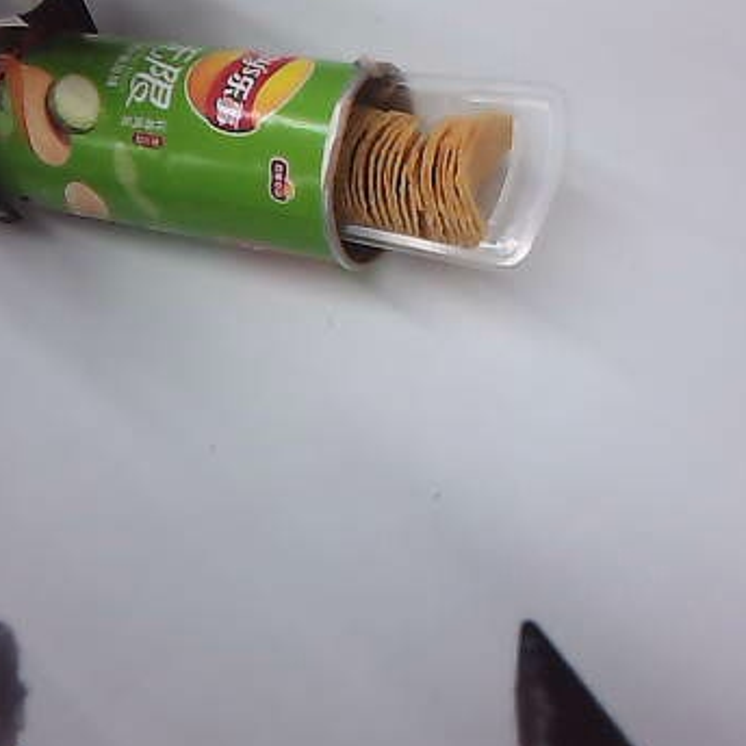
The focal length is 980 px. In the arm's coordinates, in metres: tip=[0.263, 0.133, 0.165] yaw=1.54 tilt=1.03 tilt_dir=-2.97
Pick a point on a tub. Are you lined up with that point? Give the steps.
Tub: pixel (178, 135)
Spot straight below the gripper: (564, 699)
Gap right in the picture ≈ -0.096 m
Gap up in the picture ≈ 0.155 m
Picture right, in the arm's axes = (cos(yaw), sin(yaw)) = (cos(1.54), sin(1.54)) = (0.031, 1.000)
Picture up, in the arm's axes = (-sin(yaw), cos(yaw)) = (-1.000, 0.031)
Move = gap right * picture right + gap up * picture up = -0.096 * (0.031, 1.000) + 0.155 * (-1.000, 0.031) = (-0.158, -0.091) m
New position = tip + move = (0.263, 0.133) + (-0.158, -0.091) = (0.105, 0.042) m
Length of the move = sqrt((-0.158)^2 + (-0.091)^2) = 0.182 m
Lined up (within 0.02 m)? 0.182 >= 0.02, so no
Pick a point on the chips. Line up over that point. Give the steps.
Chips: pixel (417, 165)
Spot straight below the gripper: (564, 699)
Gap right in the picture ≈ -0.022 m
Gap up in the picture ≈ 0.138 m
Picture right, in the arm's axes = (cos(yaw), sin(yaw)) = (cos(1.54), sin(1.54)) = (0.031, 1.000)
Picture up, in the arm's axes = (-sin(yaw), cos(yaw)) = (-1.000, 0.031)
Move = gap right * picture right + gap up * picture up = -0.022 * (0.031, 1.000) + 0.138 * (-1.000, 0.031) = (-0.139, -0.018) m
New position = tip + move = (0.263, 0.133) + (-0.139, -0.018) = (0.124, 0.115) m
Length of the move = sqrt((-0.139)^2 + (-0.018)^2) = 0.140 m
Lined up before the move (within 0.02 m)? 0.140 >= 0.02, so no
